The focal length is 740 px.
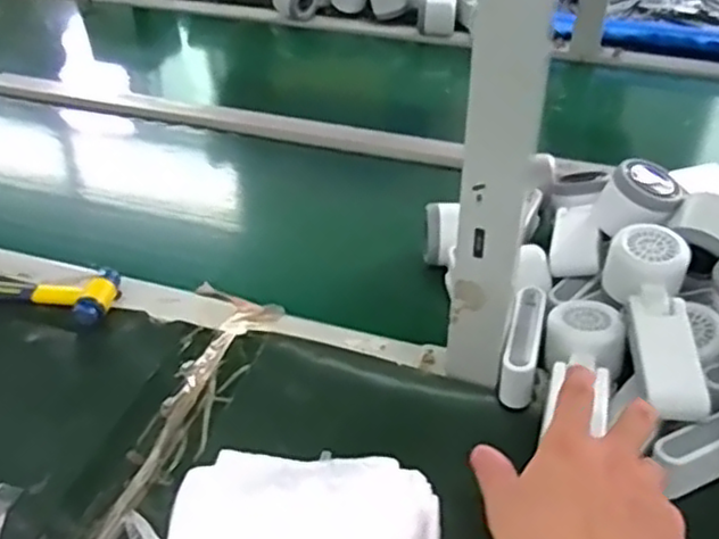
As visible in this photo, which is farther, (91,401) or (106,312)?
(106,312)

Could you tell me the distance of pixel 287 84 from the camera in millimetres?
1685

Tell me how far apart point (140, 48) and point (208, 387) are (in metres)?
1.01

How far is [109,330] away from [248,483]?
25.3 cm

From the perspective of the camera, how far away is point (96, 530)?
0.49 m

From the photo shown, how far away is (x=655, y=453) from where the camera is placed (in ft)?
1.58

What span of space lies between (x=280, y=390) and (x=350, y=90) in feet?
4.10

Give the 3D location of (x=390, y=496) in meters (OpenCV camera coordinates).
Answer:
(0.019, 0.139, 0.454)

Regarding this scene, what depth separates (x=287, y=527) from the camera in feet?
1.40

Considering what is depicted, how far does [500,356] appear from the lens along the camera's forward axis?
540mm

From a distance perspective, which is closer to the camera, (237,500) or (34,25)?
(237,500)

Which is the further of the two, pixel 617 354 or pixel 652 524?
pixel 617 354

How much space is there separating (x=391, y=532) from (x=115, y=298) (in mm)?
356

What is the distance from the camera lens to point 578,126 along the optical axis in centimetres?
116.3

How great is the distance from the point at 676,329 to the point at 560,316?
8.2cm

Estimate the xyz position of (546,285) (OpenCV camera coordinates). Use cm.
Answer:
(15.5, 1.4, 61.3)

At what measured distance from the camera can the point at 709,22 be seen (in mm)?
1089

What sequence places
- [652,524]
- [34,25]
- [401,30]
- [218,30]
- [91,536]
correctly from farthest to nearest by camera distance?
[34,25], [218,30], [401,30], [91,536], [652,524]

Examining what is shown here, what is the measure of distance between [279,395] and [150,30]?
102.2 cm

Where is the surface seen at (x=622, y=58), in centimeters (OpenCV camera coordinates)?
(38.1, -30.5, 107.3)

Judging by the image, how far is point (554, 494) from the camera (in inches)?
14.83

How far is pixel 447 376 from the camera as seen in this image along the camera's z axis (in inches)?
22.61

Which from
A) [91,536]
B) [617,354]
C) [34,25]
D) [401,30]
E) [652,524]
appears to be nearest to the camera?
[652,524]
